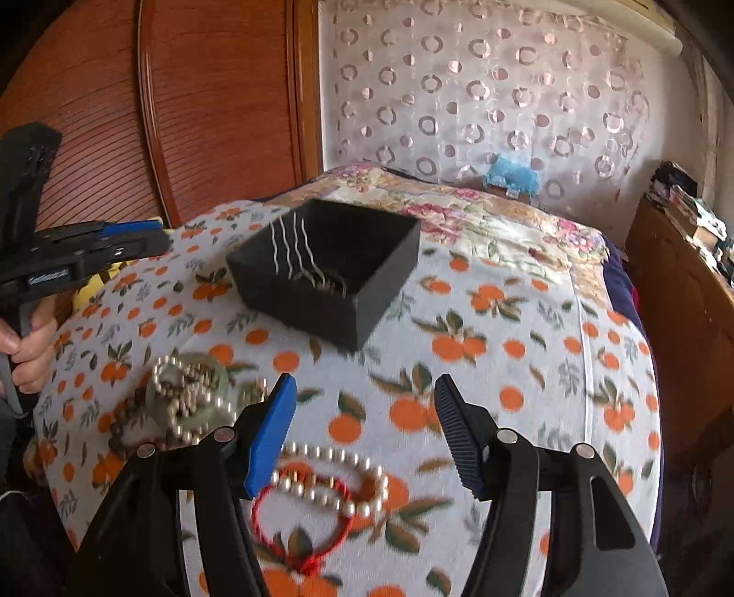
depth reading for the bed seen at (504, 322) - 23.1 cm
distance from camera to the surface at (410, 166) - 191.1 cm
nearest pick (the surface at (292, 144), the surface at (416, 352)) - the surface at (416, 352)
